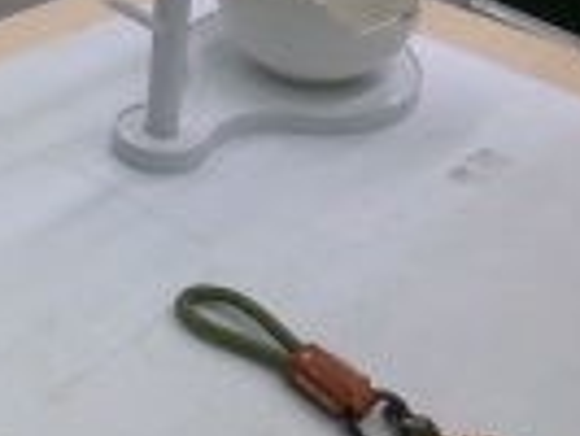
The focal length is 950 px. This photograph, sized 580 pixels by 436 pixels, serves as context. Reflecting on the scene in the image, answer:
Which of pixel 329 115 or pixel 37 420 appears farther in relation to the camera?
pixel 329 115

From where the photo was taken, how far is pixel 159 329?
0.445 m

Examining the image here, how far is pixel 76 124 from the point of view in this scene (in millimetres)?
575

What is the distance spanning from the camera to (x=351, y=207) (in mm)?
546

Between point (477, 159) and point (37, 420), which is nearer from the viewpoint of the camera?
point (37, 420)

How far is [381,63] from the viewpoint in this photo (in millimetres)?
612

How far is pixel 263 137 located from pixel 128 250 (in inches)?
5.57

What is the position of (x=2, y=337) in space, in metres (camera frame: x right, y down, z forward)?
(-0.131, 0.054, 0.427)

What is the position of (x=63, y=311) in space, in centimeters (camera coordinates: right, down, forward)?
(-10.8, 4.4, 44.6)

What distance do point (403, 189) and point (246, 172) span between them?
93 millimetres

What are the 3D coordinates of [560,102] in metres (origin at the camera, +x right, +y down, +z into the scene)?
(0.191, -0.084, 0.688)

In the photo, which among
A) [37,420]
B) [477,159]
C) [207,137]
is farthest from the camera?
[477,159]

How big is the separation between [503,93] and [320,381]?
33.8cm

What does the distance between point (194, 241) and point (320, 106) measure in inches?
5.80

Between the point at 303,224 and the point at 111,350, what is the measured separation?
0.465ft

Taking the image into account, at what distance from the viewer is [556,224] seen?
0.563m

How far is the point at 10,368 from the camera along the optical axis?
1.354 ft

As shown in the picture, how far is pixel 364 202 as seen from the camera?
550mm

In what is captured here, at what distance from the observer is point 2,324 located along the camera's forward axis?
0.433 m

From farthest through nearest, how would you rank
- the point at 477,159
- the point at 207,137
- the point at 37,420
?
the point at 477,159 → the point at 207,137 → the point at 37,420

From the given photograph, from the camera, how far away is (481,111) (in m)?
0.660

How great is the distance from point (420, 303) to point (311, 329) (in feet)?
0.204
